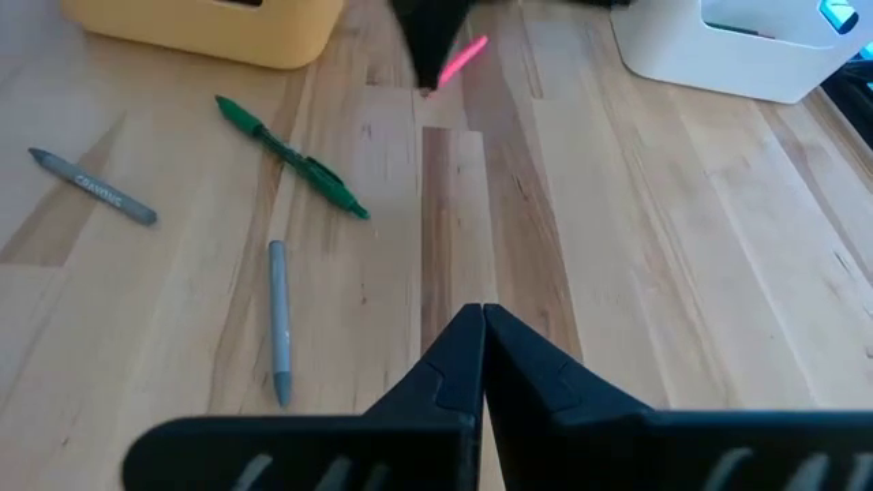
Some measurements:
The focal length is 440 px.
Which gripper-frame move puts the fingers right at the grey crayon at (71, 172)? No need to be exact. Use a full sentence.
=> To touch the grey crayon at (71, 172), the robot must shift its gripper 22 centimeters to the left, 1 centimeter up and 15 centimeters forward.
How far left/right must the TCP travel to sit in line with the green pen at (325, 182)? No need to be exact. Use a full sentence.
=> Compared with the fingertips, the green pen sits off to the side by 8 centimeters to the left.
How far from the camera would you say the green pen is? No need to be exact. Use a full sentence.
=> The estimated depth of the green pen from the camera is 27 centimeters.
